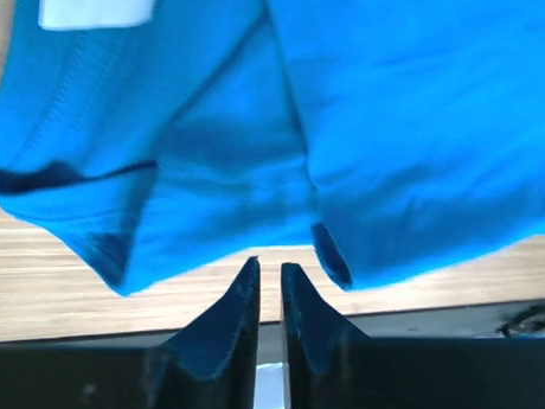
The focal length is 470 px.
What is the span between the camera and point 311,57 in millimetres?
119

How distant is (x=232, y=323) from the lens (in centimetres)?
9.2

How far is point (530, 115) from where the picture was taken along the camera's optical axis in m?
0.15

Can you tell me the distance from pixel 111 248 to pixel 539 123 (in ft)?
0.51

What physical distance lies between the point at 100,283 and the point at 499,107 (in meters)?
0.19

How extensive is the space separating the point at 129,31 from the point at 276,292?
0.20 m

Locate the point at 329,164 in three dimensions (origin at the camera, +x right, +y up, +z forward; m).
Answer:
(0.018, 0.013, 0.147)

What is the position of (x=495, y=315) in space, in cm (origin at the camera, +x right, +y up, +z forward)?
(21.5, -10.7, 43.9)

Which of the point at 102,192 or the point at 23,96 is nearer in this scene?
the point at 23,96

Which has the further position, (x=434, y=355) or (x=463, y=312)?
(x=463, y=312)

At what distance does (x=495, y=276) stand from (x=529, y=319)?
0.543 ft

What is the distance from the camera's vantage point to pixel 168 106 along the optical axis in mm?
127

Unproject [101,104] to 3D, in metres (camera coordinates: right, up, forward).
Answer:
(-0.045, 0.026, 0.122)

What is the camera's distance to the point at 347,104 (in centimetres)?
13.1

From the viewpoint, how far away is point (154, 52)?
11.1 cm

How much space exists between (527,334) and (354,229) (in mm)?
420

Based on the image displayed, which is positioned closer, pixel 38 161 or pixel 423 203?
pixel 38 161

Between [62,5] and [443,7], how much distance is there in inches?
3.33

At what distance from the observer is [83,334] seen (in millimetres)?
288

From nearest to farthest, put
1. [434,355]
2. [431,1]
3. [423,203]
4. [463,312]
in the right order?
[434,355], [431,1], [423,203], [463,312]

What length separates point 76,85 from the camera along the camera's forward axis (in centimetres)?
11.4

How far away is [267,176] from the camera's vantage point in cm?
14.8

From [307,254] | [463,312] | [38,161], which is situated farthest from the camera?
[463,312]
